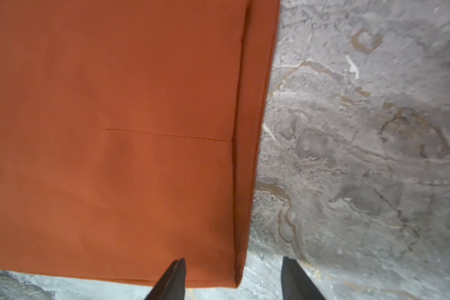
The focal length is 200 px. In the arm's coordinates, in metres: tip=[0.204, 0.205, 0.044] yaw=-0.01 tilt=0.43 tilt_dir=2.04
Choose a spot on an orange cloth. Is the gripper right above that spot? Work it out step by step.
Orange cloth: pixel (112, 118)
Spot straight below the gripper: (249, 239)
Error right in the image ≈ -0.084 m
Error up in the image ≈ 0.072 m
Image right, in the arm's axes = (cos(yaw), sin(yaw)) = (cos(-0.01), sin(-0.01)) = (1.000, -0.010)
Image up, in the arm's axes = (-sin(yaw), cos(yaw)) = (0.010, 1.000)
Move = error right × image right + error up × image up = -0.084 × (1.000, -0.010) + 0.072 × (0.010, 1.000) = (-0.083, 0.073) m
New position = tip + move = (0.204, 0.205) + (-0.083, 0.073) = (0.121, 0.278) m
Distance to move = √((-0.083)² + 0.073²) = 0.111 m
Lined up (within 0.02 m)? 0.111 ≥ 0.02, so no
